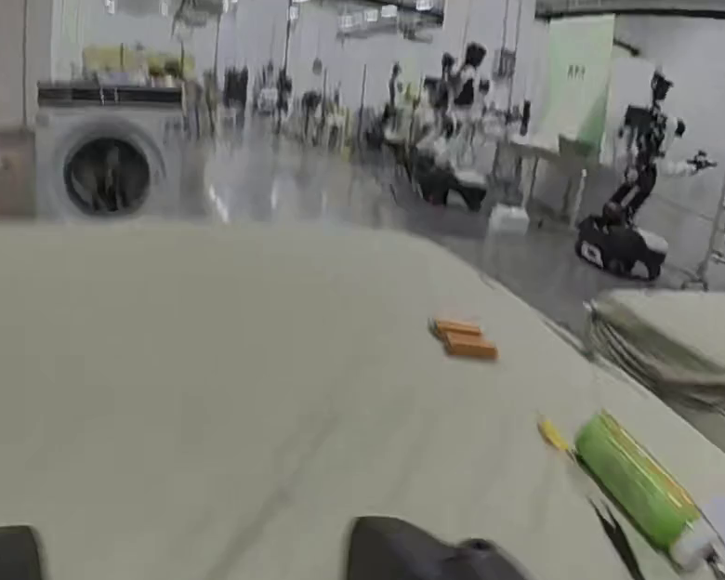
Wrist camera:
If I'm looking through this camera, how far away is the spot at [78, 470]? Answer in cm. From the lens, the spot at [78, 470] is about 35.3 centimetres away.
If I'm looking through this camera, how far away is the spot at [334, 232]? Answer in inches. The spot at [334, 232] is at a depth of 45.5 inches.
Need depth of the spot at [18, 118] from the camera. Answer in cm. Measured from the camera, the spot at [18, 118] is 549.8 centimetres away.
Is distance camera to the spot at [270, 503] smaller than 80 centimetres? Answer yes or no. Yes.
